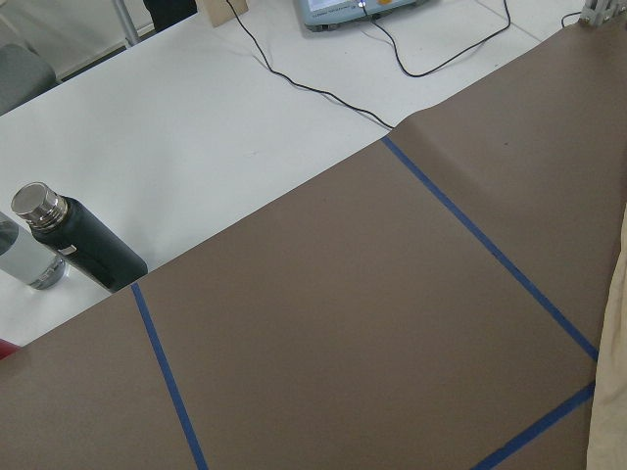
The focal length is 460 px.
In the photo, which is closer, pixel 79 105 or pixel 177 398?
pixel 177 398

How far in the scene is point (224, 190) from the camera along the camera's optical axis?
0.796 meters

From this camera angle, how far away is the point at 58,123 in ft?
3.195

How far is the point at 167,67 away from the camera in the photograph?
3.299ft

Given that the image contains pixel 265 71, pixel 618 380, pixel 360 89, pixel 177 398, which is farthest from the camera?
pixel 265 71

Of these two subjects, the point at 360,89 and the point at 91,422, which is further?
the point at 360,89

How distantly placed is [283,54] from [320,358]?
68.8cm

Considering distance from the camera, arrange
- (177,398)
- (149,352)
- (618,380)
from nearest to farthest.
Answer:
(618,380)
(177,398)
(149,352)

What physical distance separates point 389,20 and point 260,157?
0.419 meters

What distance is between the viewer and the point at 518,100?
64.3 centimetres

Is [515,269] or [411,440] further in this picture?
[515,269]

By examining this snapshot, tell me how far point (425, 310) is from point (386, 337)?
0.177ft

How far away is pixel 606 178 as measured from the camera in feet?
1.824

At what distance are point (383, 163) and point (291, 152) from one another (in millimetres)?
232

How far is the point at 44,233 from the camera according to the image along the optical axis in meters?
0.572

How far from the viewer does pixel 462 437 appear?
444 mm

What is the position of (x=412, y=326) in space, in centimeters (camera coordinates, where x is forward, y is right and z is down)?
(50.8, 11.0, 9.9)

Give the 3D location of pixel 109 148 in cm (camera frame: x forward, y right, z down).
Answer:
(90.5, -40.7, -17.8)

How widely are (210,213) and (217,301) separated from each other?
0.244 m

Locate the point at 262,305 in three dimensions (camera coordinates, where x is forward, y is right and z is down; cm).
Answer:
(55.7, -6.3, 8.2)

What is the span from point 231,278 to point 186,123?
44.6cm

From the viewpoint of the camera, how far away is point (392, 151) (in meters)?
0.638

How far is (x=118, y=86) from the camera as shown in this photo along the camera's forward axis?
100.1cm
